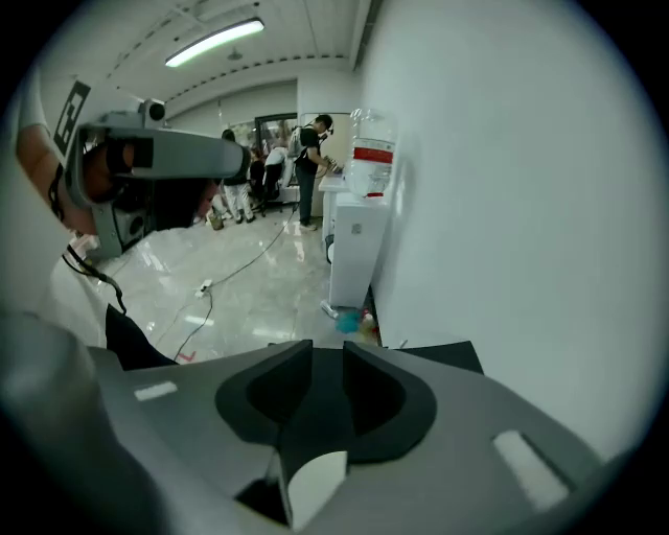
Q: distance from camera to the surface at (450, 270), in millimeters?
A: 437 mm
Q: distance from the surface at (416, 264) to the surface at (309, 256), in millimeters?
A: 1285 mm
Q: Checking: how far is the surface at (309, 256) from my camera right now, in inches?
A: 69.4 in
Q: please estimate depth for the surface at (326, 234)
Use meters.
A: 1.805 m
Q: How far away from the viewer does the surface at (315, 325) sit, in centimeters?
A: 113.2 cm
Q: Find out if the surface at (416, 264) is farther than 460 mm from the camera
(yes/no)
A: yes
